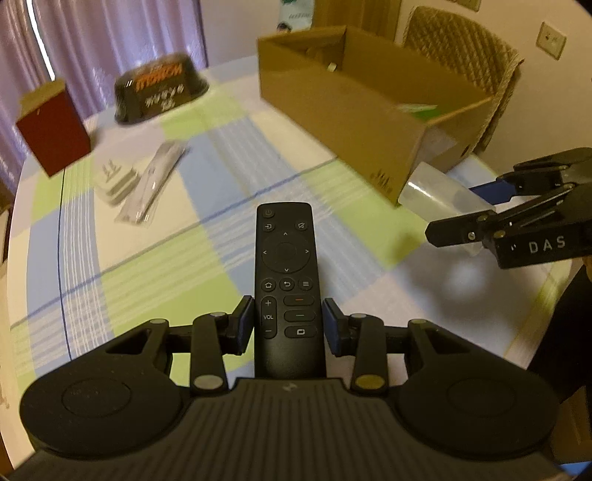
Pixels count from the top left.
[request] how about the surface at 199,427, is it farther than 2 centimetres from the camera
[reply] yep
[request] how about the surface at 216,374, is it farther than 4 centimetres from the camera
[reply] yep
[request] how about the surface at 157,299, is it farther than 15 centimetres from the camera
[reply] yep
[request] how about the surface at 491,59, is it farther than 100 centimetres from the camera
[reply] nope
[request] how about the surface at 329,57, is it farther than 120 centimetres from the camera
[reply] nope
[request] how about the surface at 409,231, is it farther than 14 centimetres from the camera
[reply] yep
